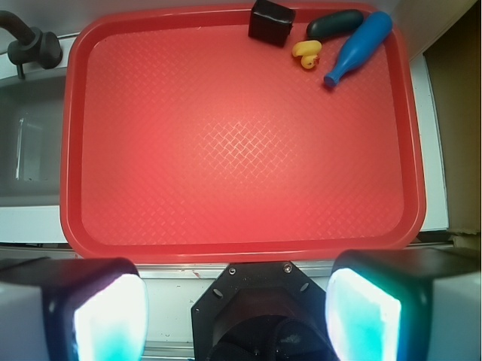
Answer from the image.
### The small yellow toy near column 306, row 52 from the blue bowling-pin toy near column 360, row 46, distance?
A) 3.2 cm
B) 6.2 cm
B) 6.2 cm

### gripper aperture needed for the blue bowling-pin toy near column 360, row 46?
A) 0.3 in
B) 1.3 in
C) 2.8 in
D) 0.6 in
B) 1.3 in

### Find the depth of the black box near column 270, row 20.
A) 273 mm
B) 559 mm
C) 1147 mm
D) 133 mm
A) 273 mm

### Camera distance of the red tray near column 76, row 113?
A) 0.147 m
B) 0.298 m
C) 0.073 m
B) 0.298 m

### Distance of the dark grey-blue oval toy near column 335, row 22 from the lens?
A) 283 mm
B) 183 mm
A) 283 mm

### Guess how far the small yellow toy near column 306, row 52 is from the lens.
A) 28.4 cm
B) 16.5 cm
A) 28.4 cm

